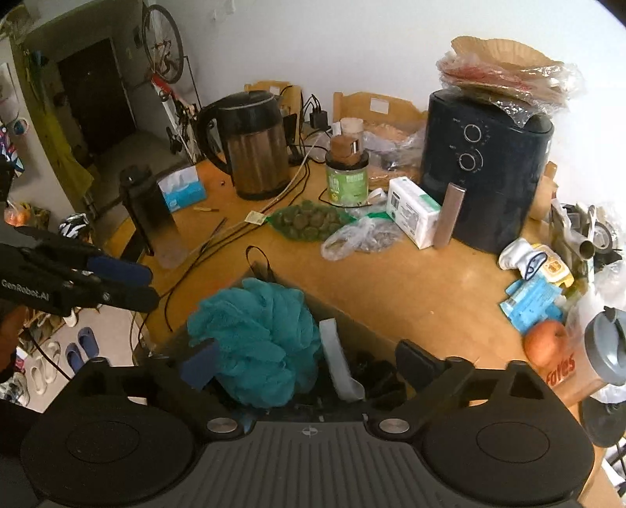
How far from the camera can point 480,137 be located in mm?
378

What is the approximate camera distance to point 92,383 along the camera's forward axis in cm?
6.5

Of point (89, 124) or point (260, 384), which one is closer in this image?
point (260, 384)

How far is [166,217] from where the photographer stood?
52.7 cm

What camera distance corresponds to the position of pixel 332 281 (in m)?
0.53

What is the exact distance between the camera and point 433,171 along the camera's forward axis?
0.51m

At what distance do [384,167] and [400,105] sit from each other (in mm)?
303

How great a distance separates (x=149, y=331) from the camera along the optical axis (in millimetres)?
489

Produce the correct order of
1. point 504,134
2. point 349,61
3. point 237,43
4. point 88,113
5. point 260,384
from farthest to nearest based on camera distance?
1. point 88,113
2. point 237,43
3. point 349,61
4. point 504,134
5. point 260,384

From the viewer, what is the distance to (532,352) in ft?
1.16

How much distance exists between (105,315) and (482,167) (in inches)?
77.42

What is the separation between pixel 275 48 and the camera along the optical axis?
1.07 metres

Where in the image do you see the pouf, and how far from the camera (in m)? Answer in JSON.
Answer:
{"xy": [254, 335], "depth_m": 0.234}

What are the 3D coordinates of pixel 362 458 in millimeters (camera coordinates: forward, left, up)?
(47, -10, -35)

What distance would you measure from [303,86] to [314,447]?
1.36m

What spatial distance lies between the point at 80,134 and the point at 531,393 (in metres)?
5.02

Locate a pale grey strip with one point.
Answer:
[336,359]

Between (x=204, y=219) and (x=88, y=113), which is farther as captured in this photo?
(x=88, y=113)

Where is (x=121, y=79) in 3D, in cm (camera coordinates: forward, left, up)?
(302.7, 282.0, 290.6)
